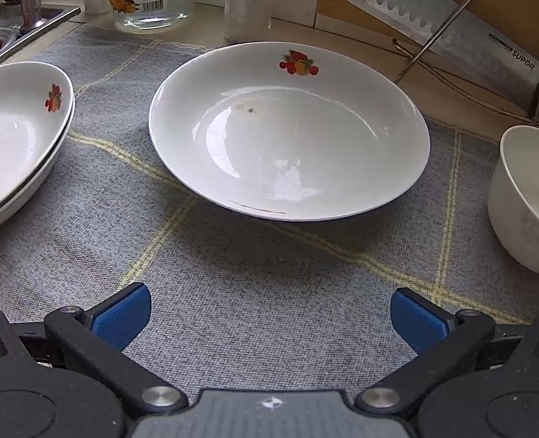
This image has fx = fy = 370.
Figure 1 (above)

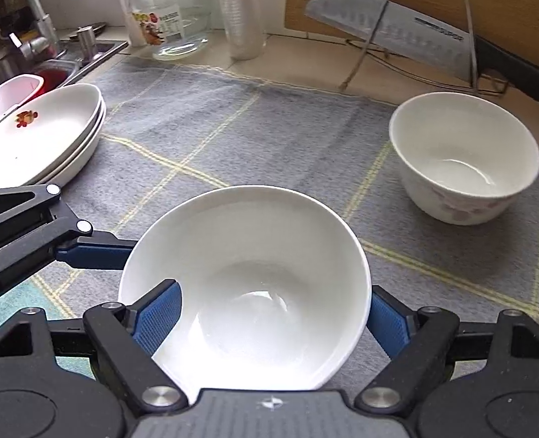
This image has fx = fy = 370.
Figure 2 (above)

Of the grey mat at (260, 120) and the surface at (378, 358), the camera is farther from the grey mat at (260, 120).
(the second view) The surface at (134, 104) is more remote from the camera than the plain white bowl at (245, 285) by 224 mm.
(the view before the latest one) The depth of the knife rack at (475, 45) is 244 mm.
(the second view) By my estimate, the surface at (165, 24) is 437 mm from the camera.
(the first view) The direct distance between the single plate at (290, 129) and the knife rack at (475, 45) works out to 171 mm.
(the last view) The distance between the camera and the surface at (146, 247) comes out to 167 mm.
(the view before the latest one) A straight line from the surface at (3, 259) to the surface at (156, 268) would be 99 mm long.
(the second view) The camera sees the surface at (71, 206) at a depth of 310 mm.
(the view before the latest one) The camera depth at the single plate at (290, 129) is 262 mm.
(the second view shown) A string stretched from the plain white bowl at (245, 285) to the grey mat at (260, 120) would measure 214 mm.
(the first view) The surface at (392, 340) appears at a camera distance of 178 mm.
